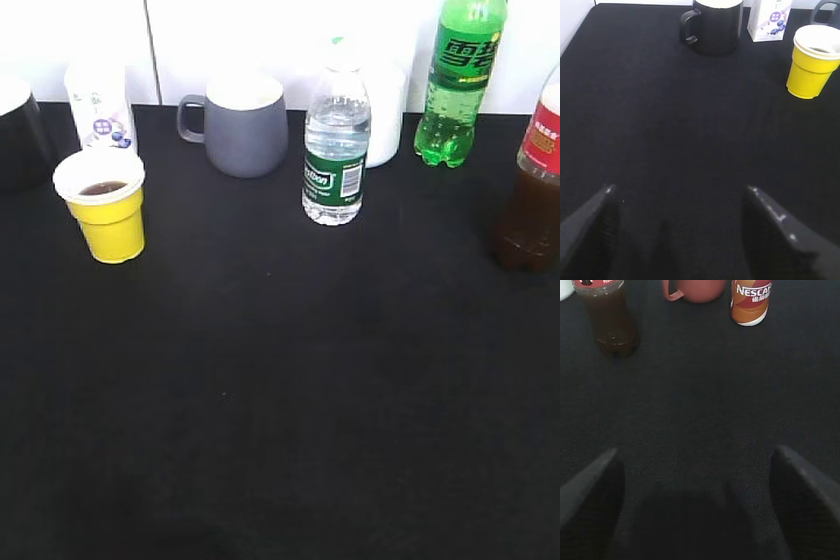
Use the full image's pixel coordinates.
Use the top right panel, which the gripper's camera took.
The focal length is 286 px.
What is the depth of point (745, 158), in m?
0.351
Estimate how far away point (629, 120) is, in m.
0.398
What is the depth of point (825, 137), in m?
0.373
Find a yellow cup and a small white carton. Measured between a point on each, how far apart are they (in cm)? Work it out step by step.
Yellow cup: at (816, 61), depth ≈ 37.1 cm
Small white carton: at (769, 19), depth ≈ 50.2 cm
Offset across the image ≈ 10.6 cm
Depth offset = 50.2 - 37.1 = 13.1 cm
Straight-line distance = √(offset across the image² + depth offset²) = √(10.6² + 13.1²) = 16.9 cm
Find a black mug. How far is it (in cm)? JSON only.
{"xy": [716, 26], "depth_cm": 46.8}
